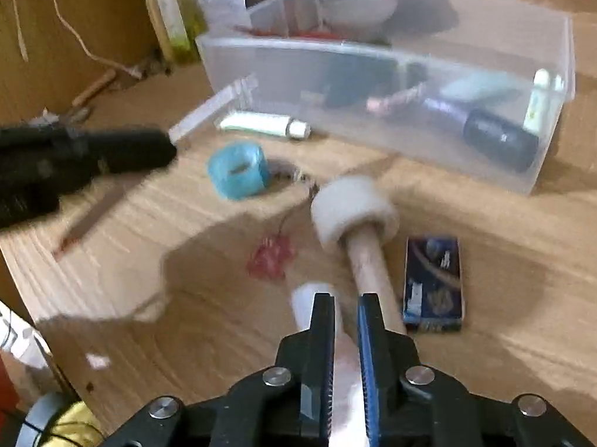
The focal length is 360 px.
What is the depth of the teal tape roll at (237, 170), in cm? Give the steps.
Physical size ≈ 3.7 cm
Opposite edges: (211, 180), (266, 161)
Apparent size = √((266 - 211)² + (180 - 161)²) = 58 px
Depth = focal length · physical size / apparent size = 360 · 3.7 / 58 = 23.0 cm
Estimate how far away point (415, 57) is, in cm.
17.2
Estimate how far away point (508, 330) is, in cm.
14.6
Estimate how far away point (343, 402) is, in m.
0.117
